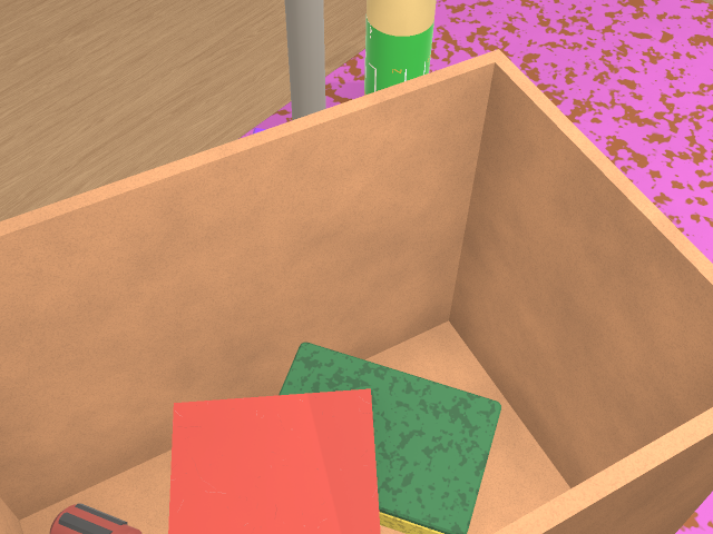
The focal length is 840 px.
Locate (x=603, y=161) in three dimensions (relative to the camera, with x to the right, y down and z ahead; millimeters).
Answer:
(104, -45, 351)

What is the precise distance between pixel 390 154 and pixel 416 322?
0.167m

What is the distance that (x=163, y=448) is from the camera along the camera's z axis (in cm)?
49.8

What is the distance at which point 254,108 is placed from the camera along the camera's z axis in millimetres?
1906

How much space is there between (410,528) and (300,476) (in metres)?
0.057

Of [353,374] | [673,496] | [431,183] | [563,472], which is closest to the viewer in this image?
[673,496]

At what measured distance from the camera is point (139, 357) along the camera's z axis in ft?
1.383

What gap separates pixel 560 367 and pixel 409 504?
0.122 m

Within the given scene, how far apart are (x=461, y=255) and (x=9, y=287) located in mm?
260

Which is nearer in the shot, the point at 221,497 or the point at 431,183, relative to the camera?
the point at 221,497

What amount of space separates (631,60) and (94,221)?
55.5 centimetres

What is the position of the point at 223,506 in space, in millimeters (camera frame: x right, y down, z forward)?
(-59, 106, 374)

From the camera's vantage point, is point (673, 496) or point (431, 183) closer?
point (673, 496)

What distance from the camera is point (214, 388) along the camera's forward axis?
478mm

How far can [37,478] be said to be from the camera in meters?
0.455

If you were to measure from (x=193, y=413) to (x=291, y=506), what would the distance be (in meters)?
0.064

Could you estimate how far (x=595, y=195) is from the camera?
0.358 meters

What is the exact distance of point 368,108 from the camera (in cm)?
37.1

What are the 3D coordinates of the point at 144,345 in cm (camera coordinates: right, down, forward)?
(-10.4, 3.9, 41.6)

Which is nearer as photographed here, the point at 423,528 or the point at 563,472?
the point at 423,528

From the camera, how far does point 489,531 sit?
47.5 cm

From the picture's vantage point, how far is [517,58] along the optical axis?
2.418ft

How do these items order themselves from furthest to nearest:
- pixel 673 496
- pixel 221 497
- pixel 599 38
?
1. pixel 599 38
2. pixel 221 497
3. pixel 673 496
